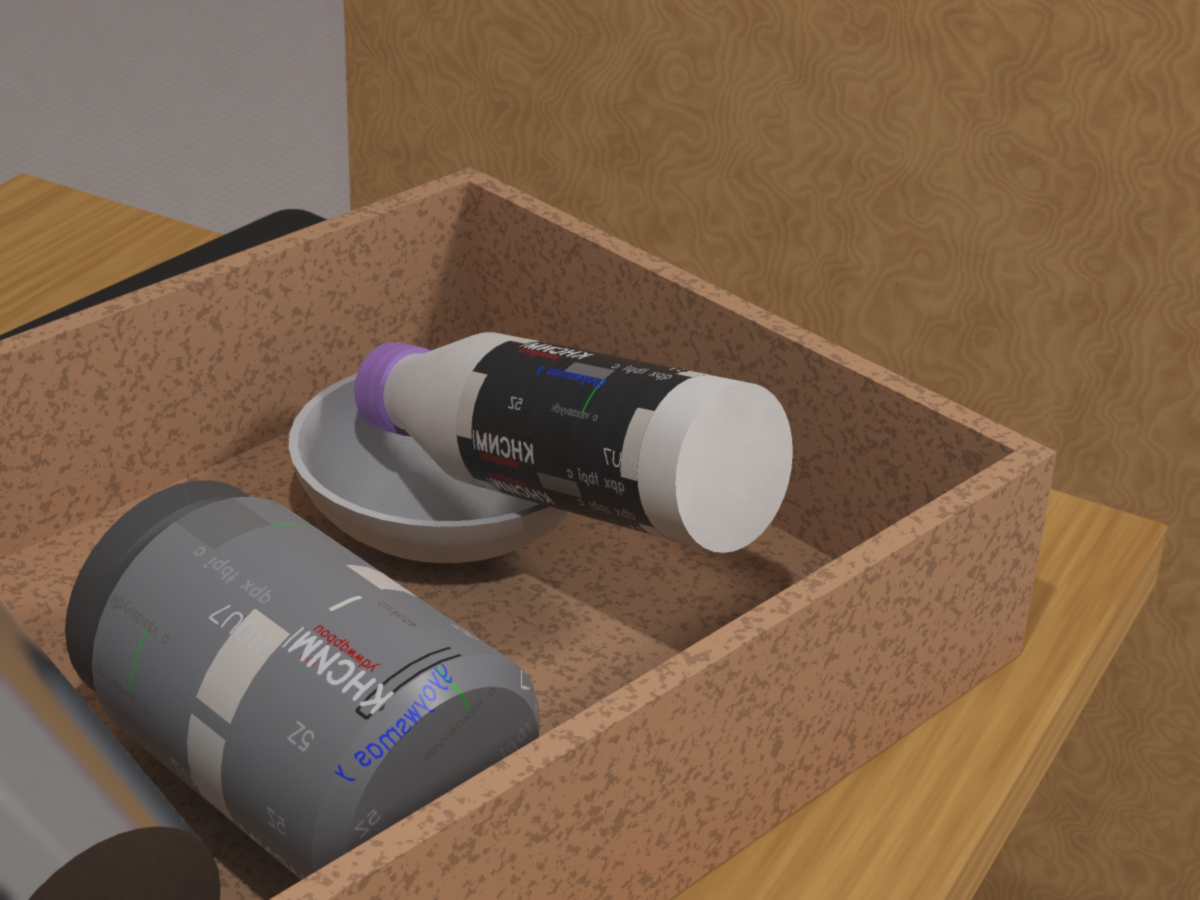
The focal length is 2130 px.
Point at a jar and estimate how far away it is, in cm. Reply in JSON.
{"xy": [285, 672], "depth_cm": 53.4}
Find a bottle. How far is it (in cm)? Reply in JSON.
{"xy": [590, 433], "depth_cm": 61.6}
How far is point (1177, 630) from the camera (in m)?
1.07
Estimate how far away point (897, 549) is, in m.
0.58
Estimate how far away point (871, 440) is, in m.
0.67
